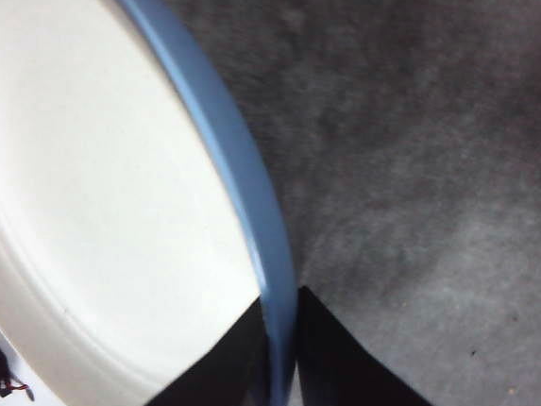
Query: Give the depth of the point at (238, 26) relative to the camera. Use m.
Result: 0.170 m or so.
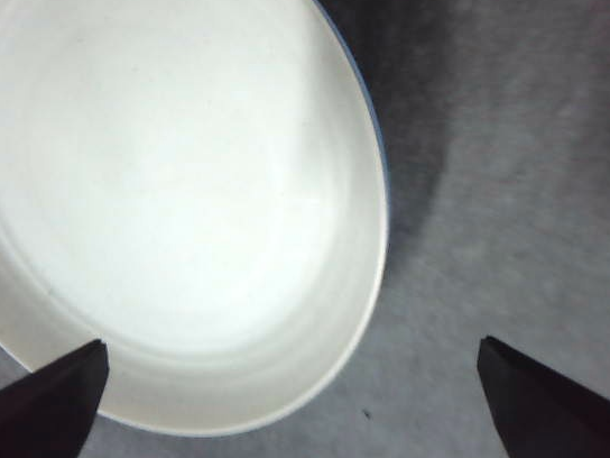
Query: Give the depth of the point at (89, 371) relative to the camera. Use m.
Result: 0.112 m or so.
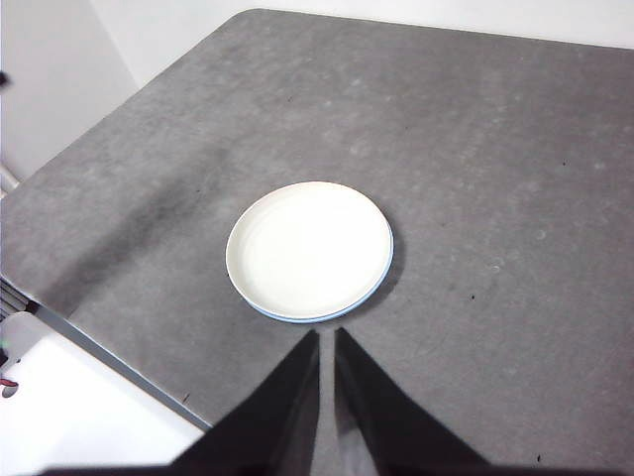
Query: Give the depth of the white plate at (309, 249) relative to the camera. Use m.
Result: 0.565 m or so.
